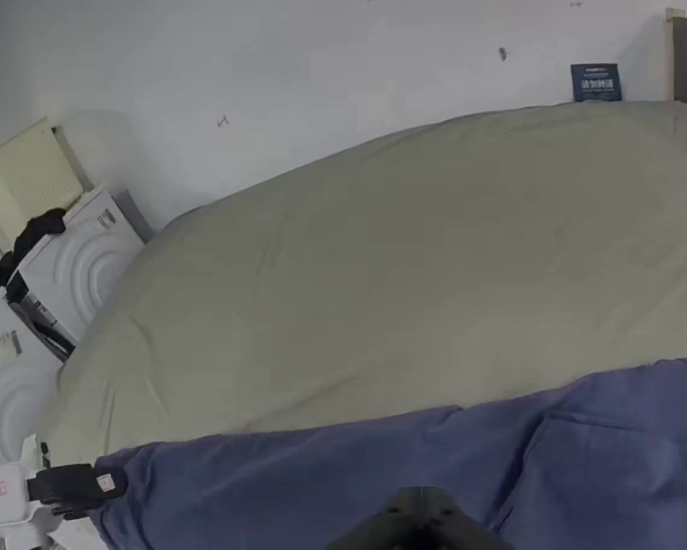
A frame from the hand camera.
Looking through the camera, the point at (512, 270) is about 36 cm away.
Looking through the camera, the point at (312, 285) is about 50 cm away.
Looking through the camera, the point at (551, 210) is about 42 cm away.
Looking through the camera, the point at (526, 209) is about 44 cm away.
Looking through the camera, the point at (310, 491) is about 24 cm away.
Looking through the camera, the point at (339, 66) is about 102 cm away.
